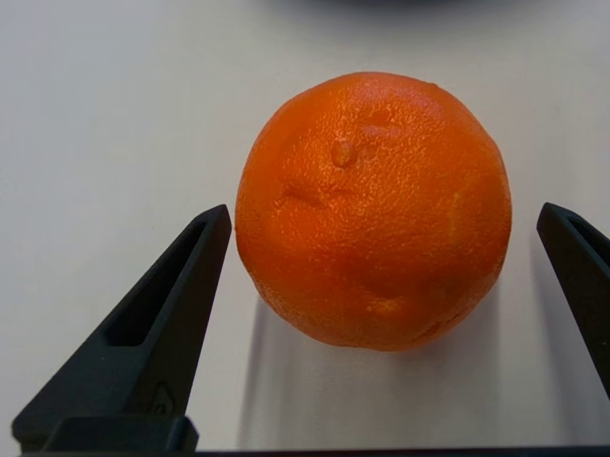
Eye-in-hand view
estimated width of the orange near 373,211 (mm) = 65
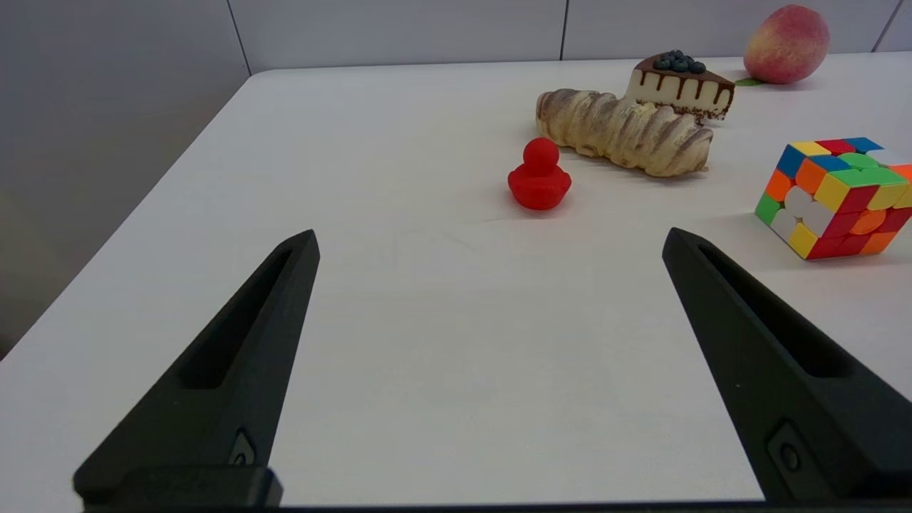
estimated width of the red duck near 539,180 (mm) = 38
